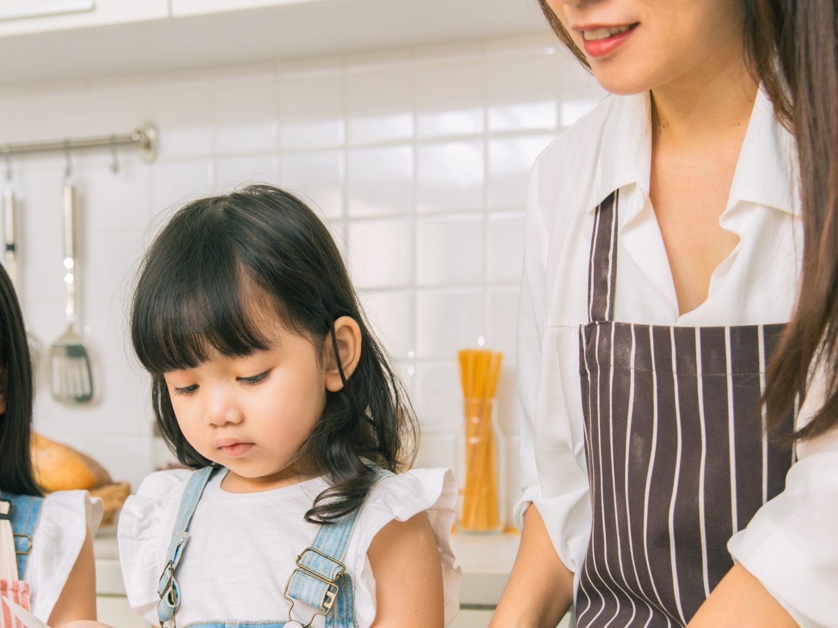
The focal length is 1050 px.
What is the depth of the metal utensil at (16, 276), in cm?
215.0
